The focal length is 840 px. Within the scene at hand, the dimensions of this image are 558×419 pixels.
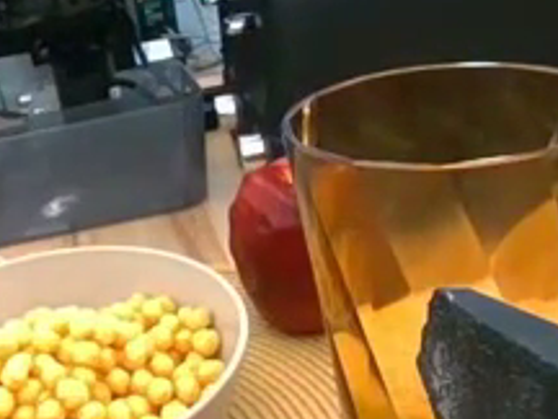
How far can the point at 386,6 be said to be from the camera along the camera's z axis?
0.503 m

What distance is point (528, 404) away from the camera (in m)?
0.095

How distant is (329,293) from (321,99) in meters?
0.067

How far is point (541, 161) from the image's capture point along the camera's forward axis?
0.228 metres

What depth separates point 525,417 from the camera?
0.095 metres

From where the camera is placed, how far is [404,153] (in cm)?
30.3

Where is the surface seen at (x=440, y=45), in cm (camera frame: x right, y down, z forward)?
(9.0, -9.6, 51.6)

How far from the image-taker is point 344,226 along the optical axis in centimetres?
24.4

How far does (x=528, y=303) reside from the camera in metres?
0.246

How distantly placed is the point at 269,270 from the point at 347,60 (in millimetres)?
152

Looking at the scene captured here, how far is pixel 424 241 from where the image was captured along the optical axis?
0.236m

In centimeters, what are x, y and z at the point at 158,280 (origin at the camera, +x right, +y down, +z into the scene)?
(-5.7, 3.3, 39.1)

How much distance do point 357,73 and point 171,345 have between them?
0.740 ft

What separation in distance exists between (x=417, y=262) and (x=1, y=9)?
38.6 cm

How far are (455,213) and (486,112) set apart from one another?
0.242 ft

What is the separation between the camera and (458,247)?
0.772 feet

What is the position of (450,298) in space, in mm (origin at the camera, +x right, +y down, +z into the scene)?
(20, 11, 111)
